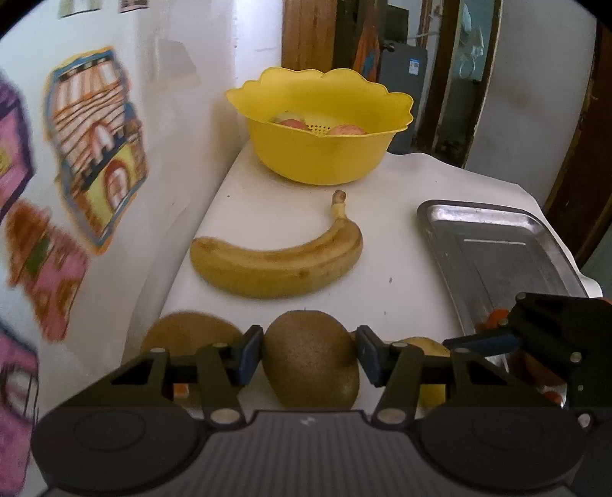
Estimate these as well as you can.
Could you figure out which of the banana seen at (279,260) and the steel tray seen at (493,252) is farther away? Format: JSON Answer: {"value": "steel tray"}
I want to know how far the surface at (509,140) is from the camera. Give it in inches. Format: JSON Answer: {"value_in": 38.5}
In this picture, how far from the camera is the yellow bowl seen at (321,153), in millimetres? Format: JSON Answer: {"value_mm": 258}
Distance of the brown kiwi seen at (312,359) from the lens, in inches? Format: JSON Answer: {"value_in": 4.8}
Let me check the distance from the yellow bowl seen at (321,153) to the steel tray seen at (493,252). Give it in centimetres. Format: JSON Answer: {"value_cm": 20.9}
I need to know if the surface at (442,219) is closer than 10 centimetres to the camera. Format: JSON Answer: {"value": false}
